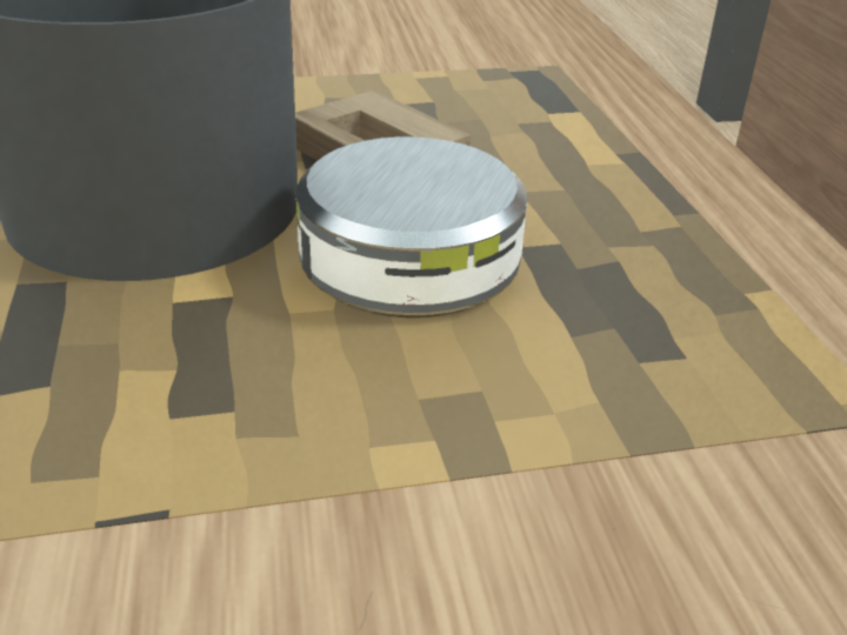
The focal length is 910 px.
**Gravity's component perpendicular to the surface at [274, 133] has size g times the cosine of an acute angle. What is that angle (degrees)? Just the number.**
89

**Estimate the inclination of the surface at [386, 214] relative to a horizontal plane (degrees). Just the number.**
0

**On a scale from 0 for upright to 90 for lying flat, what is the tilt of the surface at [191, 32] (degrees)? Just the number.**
0

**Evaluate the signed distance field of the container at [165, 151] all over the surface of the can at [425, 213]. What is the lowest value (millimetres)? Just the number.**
12

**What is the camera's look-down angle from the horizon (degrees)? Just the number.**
35

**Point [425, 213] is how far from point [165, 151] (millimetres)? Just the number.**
91

